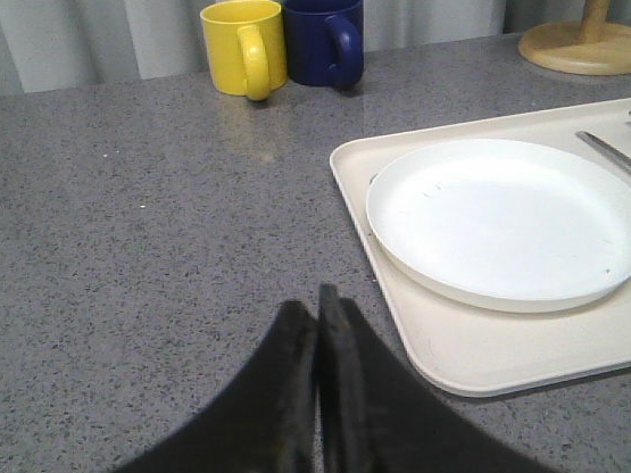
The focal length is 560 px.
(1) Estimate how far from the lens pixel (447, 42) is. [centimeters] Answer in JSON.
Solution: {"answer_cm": 69.4}
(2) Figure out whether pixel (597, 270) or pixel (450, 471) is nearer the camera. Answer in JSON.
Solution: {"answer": "pixel (450, 471)"}
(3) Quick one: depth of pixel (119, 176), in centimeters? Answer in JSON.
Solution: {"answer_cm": 48.8}
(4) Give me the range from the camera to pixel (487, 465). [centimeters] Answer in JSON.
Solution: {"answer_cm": 6.4}
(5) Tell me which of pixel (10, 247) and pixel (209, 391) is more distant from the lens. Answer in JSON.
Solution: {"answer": "pixel (10, 247)"}
